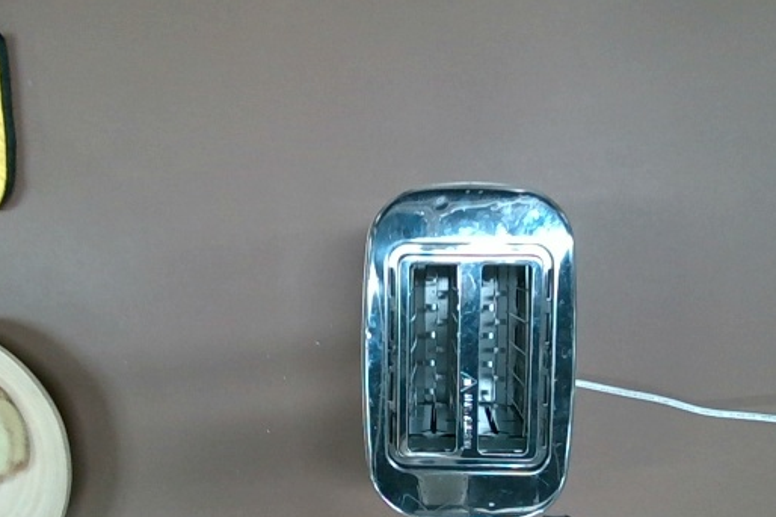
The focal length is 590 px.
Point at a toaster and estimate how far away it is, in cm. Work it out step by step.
Location: (468, 352)
Endpoints: (363, 356), (574, 356)
Apparent size = 574 - 363 = 211 px
Real size: about 15.1 cm
Distance = focal length * real size / apparent size = 590 * 15.1 / 211 = 42.2 cm
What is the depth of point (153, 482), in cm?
62.5
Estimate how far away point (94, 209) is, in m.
0.602
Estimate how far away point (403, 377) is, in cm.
42.8
